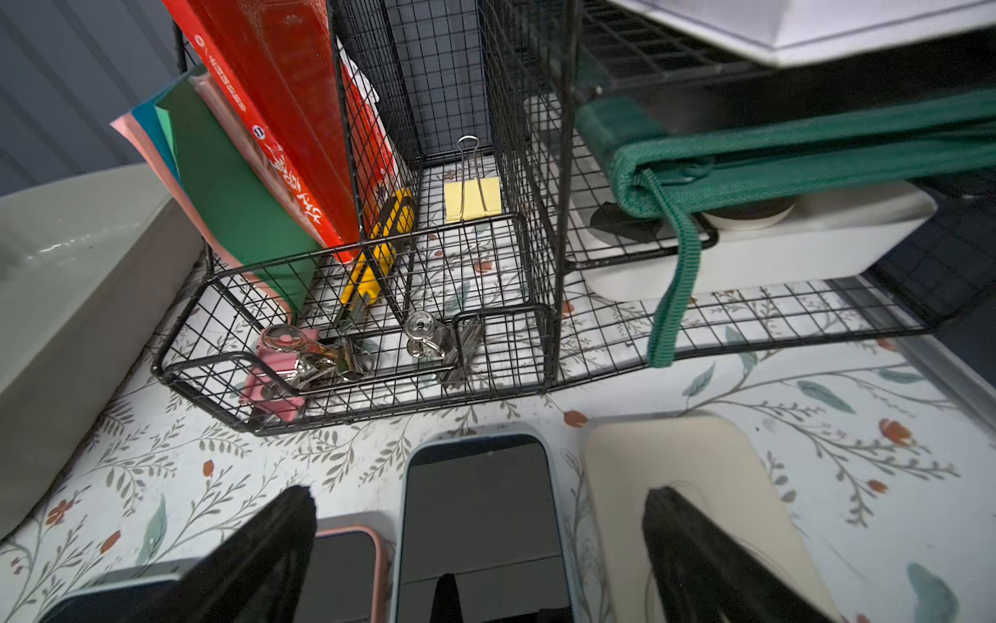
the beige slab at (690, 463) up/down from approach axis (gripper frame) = 0.049 meters down
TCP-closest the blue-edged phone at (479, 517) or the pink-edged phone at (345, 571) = the blue-edged phone
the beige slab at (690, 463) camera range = 0.166 meters
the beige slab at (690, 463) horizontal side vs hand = right
